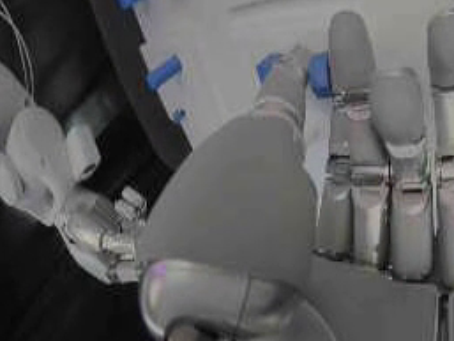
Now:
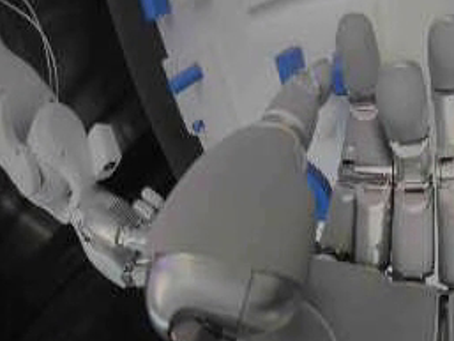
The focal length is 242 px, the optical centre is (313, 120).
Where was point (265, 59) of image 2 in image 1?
[249, 58]
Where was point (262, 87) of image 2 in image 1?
[246, 85]
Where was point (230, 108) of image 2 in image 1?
[213, 102]
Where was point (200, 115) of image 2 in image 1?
[182, 104]
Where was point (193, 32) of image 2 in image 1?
[172, 24]
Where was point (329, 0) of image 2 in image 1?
[315, 8]
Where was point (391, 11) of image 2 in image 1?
[380, 26]
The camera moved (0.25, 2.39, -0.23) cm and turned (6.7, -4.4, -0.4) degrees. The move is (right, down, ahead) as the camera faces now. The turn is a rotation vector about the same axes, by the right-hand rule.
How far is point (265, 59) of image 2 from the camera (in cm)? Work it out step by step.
In image 1: (249, 58)
Lens distortion: too large to triangulate
Estimated depth: about 20.2 cm
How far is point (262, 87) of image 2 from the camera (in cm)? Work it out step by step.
In image 1: (246, 85)
Lens distortion: too large to triangulate
Estimated depth: about 21.9 cm
